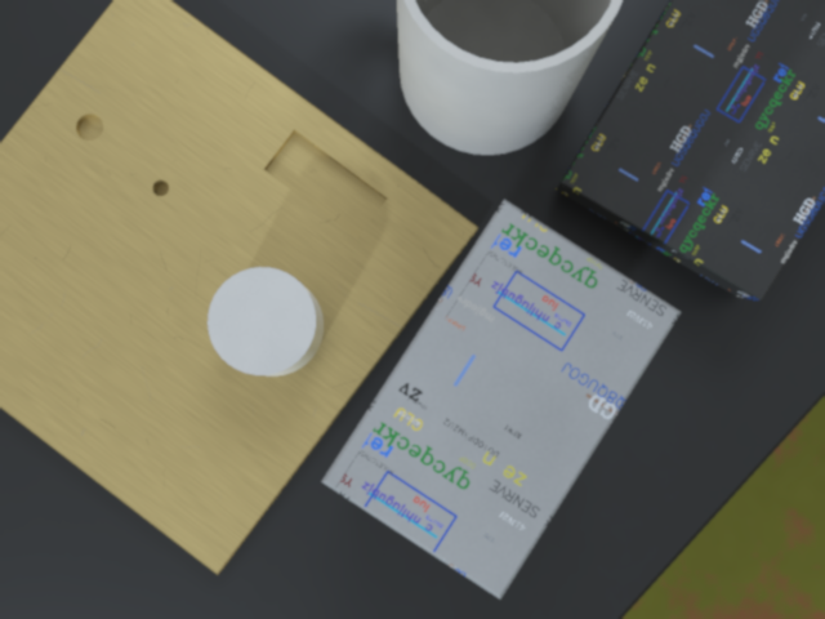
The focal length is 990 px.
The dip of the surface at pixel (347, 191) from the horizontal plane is 0 degrees.
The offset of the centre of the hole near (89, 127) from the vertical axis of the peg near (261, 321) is 110 mm.
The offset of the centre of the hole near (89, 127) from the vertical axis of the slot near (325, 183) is 98 mm.
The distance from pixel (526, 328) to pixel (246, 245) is 179 mm.
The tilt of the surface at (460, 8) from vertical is 90 degrees.
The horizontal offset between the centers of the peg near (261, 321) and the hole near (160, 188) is 72 mm.
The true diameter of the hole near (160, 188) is 7 mm.
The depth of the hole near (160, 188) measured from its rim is 7 mm.
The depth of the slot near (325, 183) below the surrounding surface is 4 mm.
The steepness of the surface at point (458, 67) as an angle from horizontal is 90 degrees.
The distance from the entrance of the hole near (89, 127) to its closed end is 5 mm.
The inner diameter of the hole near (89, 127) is 11 mm.
